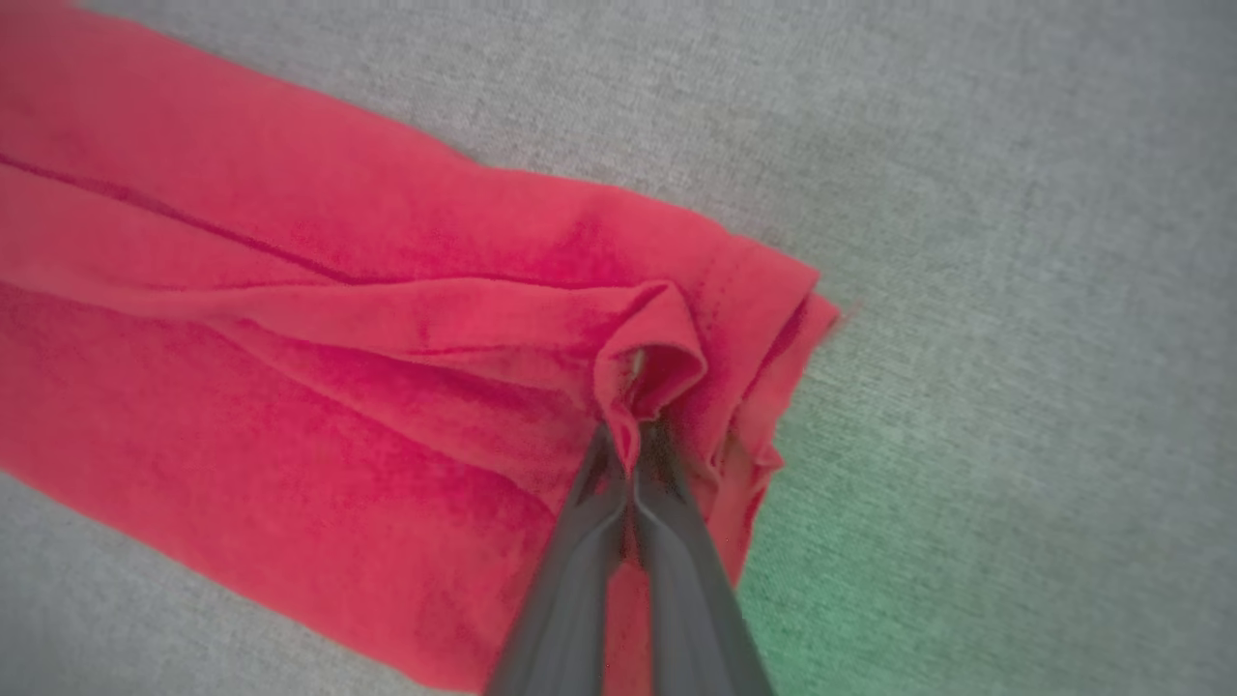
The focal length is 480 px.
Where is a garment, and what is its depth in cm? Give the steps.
Pixel: (336, 320)
Edge pixels: (270, 607), (428, 136)
Size in the image = sqrt((428 - 270)^2 + (607 - 136)^2) = 497 px
Physical size: about 11.6 cm
Distance = focal length * physical size / size in the image = 480 * 11.6 / 497 = 11.2 cm
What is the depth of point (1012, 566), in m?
0.105
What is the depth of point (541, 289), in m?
0.101
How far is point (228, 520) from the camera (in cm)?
10.9
